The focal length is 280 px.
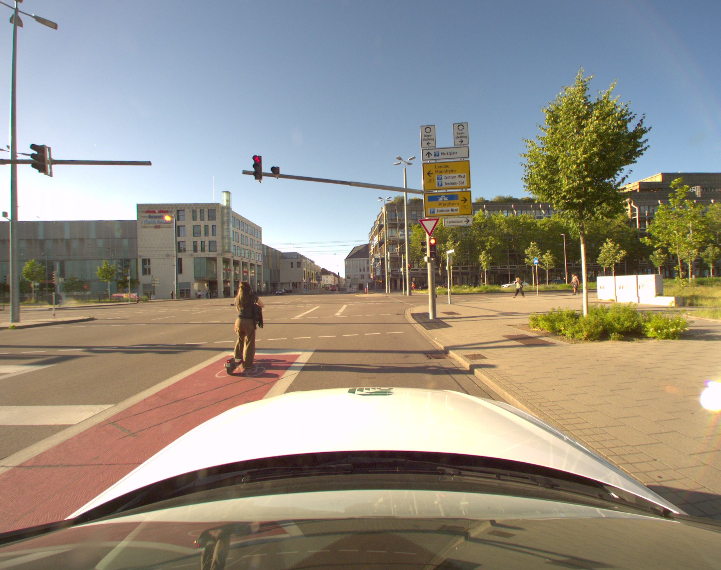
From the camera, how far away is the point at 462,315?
474 inches

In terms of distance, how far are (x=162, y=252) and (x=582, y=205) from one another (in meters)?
73.6

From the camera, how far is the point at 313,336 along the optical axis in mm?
8214

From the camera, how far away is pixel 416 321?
10.8 meters

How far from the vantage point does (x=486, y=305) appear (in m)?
15.8

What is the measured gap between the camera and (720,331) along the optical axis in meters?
5.91

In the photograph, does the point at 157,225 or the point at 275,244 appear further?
the point at 157,225

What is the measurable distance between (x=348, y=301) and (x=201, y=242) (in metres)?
52.5

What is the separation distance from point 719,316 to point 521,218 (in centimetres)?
5822

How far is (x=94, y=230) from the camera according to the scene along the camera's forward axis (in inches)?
2406

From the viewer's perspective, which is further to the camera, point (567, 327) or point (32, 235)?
point (32, 235)

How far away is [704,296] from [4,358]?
25737mm

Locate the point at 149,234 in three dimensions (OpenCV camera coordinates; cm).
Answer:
(-4604, -1093, 6157)

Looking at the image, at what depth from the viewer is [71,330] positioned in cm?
1020

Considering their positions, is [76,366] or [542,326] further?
[542,326]

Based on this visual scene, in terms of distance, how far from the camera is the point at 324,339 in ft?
25.4

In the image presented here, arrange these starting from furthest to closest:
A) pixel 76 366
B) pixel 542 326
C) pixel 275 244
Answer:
pixel 275 244 > pixel 542 326 > pixel 76 366

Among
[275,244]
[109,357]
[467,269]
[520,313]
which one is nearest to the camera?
[109,357]

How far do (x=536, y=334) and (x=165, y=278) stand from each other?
2848 inches

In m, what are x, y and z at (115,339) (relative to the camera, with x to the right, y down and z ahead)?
(-7.16, 1.58, 8.29)

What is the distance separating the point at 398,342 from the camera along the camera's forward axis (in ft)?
23.2

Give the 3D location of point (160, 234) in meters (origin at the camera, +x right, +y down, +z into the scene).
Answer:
(-43.88, -11.03, 61.71)

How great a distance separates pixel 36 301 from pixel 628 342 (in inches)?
2505
